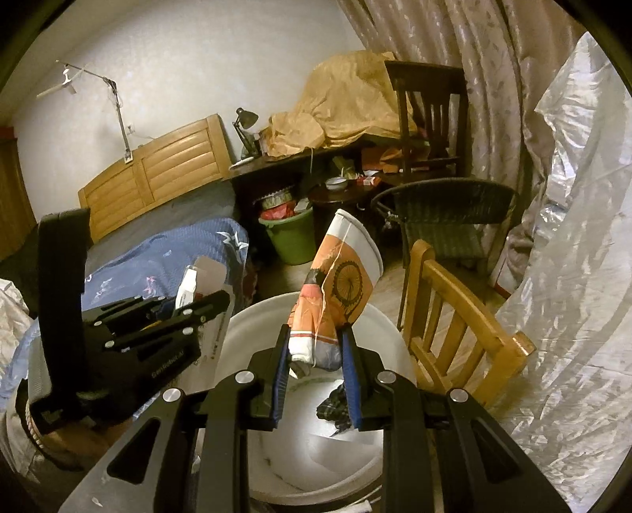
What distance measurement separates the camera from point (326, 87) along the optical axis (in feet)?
4.00

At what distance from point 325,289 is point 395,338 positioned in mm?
153

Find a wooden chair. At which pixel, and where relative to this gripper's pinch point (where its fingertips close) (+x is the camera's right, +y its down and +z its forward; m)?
[454, 316], offset (0.199, 0.032, 0.176)

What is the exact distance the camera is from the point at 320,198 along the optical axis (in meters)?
0.99

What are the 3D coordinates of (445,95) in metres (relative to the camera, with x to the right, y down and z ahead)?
(0.532, -0.717, 0.700)

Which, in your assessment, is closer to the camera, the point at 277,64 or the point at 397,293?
the point at 397,293

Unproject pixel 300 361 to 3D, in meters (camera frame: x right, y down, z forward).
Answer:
(-0.007, 0.042, 0.104)

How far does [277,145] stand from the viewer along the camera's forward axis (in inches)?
53.16

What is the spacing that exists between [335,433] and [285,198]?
3.876 feet

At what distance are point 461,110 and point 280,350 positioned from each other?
3.906 feet

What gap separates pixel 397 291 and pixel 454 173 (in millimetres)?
689

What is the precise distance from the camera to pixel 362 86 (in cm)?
102.7

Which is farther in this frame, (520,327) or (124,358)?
(520,327)

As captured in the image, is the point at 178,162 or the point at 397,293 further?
the point at 178,162

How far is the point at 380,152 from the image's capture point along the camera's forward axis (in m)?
1.13

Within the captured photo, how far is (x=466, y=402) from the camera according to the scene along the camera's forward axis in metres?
0.06

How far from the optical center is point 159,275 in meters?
0.54

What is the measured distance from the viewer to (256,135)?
1637 millimetres
